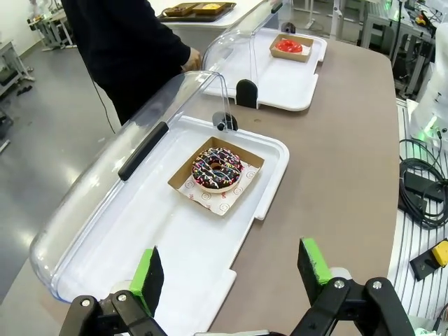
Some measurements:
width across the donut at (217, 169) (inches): 3.7
